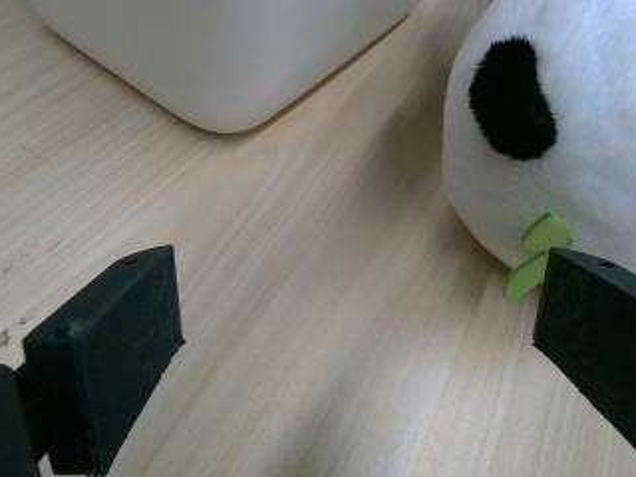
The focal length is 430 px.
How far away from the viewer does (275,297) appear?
192 millimetres

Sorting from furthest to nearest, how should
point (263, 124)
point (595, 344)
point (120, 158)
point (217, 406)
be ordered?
point (263, 124)
point (120, 158)
point (217, 406)
point (595, 344)

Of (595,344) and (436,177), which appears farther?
(436,177)

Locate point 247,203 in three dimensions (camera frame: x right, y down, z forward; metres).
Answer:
(-0.035, -0.017, 0.217)

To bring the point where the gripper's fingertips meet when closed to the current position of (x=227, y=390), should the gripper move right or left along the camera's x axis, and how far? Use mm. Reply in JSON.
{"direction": "left", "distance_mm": 45}

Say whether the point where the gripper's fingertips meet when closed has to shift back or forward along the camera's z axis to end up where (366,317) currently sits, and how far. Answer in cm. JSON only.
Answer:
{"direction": "forward", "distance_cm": 8.1}

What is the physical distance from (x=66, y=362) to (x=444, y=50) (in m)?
0.332

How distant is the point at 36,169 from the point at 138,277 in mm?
167

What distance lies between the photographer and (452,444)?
17.0 cm

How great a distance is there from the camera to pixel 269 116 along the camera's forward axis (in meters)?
0.239

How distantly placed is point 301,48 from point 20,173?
14.9 centimetres

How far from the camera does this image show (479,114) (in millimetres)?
160

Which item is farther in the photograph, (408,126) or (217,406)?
(408,126)

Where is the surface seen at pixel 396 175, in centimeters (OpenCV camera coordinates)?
(4.4, -3.6, 24.5)

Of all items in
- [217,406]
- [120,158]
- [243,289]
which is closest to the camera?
[217,406]

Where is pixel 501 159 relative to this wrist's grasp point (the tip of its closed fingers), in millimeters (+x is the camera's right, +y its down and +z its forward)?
(59, -37, 47)

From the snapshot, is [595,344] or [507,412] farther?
[507,412]

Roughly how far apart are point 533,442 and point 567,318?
0.116 meters

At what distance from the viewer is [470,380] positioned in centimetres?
18.6

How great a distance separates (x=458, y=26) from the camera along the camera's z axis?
34.5 cm

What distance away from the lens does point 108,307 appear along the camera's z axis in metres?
0.071

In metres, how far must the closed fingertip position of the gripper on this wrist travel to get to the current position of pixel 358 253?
0.099

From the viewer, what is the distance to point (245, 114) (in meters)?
0.222

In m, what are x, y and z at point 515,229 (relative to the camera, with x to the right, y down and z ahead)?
(0.079, -0.004, 0.171)

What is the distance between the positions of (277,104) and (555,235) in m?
0.152

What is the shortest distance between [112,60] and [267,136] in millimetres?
92

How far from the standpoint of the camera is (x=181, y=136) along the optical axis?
0.233m
